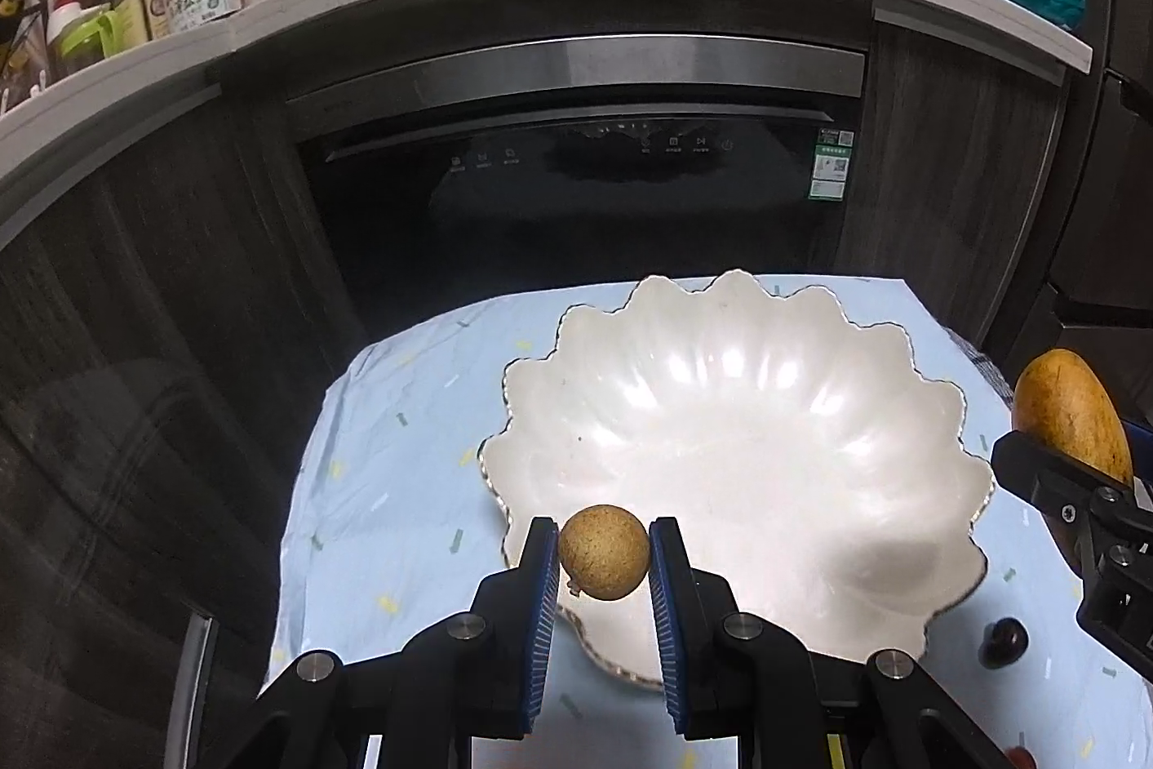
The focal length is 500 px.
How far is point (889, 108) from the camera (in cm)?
39.3
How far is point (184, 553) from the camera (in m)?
0.287
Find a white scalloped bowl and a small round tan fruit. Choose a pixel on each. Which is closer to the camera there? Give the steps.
White scalloped bowl: pixel (814, 474), depth ≈ 29.8 cm
Small round tan fruit: pixel (601, 540), depth ≈ 10.9 cm
Depths: 10.9 < 29.8
Closer to the camera: small round tan fruit
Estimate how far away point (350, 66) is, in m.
0.345
